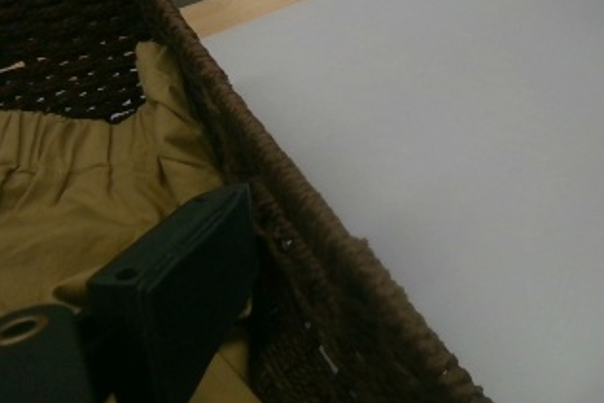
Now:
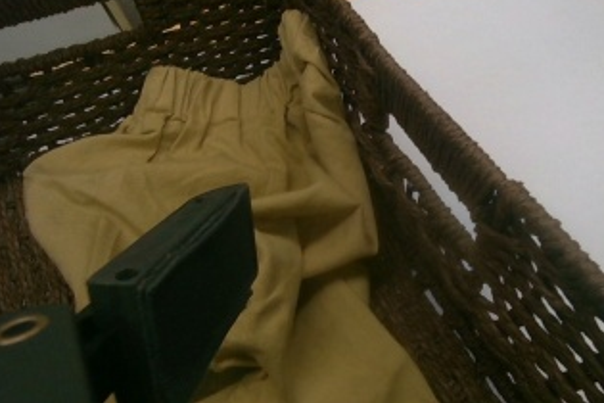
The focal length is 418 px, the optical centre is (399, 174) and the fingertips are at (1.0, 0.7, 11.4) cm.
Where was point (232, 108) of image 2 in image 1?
[101, 152]
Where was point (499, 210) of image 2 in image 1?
[340, 273]
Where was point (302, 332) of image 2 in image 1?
out of view
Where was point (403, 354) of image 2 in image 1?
out of view
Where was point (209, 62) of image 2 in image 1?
[73, 101]
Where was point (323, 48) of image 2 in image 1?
[183, 83]
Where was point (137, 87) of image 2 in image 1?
out of view
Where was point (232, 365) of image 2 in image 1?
out of view
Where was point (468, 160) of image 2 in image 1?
[307, 214]
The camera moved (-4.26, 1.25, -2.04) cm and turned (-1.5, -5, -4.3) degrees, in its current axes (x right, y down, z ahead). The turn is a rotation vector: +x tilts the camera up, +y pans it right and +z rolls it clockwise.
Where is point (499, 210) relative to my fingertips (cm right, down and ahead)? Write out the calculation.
In image 1: (340, 273)
Lens distortion: small
With the camera's turn undone = (340, 273) rotated by (1.5, 5, 4.3) degrees = (370, 257)
Shift in x = 370 - 499 = -129 px
Pixels from centre = 370 - 399 = -29 px
Depth = (focal length · move right - pixels from centre · move ahead) / shift = (418 · (-4.26) - (-29) · (-2.04)) / (-129) = (-1780.68 - 59.16) / (-129) = -1839.84 / (-129) = 14.3 cm
Right of the camera = (x - centre x) · depth / focal length = (499 - 399) · 14.3 / 418 = 3.4 cm
Down from the camera = (y - centre y) · depth / focal length = (210 - 174) · 14.3 / 418 = 1.2 cm
Offset = (right, down, depth) - fingertips = (3.4, 1.2, 14.3) - (1.0, 0.7, 11.4) = (2.4, 0.5, 2.9) cm
Would closing now pinch that exact spot? no
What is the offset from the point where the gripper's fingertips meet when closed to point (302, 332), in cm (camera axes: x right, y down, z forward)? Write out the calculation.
In image 1: out of view, so can't triangulate
Estimated depth ≈ 20.3 cm
Right of the camera = (x - centre x) · depth / focal length = (302 - 399) · 20.3 / 418 = -4.7 cm
Down from the camera = (y - centre y) · depth / focal length = (332 - 174) · 20.3 / 418 = 7.7 cm
Offset = (right, down, depth) - fingertips = (-4.7, 7.7, 20.3) - (1.0, 0.7, 11.4) = (-5.7, 7.0, 8.9) cm
Would closing now pinch that exact spot? no
